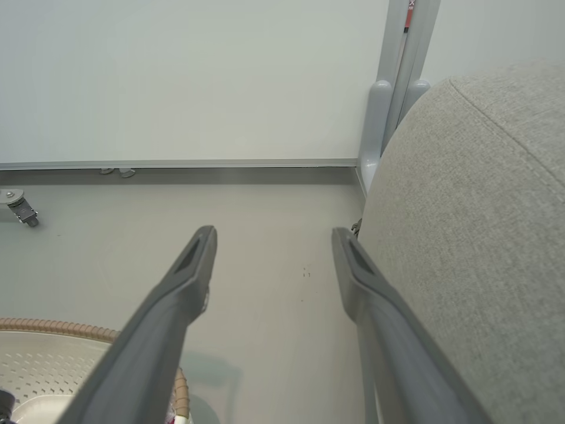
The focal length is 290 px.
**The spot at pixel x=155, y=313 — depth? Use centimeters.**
7.2 centimeters from the camera.

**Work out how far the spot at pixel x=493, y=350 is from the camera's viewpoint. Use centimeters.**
It's about 12.5 centimeters away.

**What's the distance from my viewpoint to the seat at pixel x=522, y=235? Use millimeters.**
Roughly 134 millimeters.

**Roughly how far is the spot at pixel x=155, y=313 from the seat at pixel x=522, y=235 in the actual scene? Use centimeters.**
15.4 centimeters

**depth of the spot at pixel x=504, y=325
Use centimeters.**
Approximately 12.4 centimeters.

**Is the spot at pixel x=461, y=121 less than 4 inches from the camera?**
No.

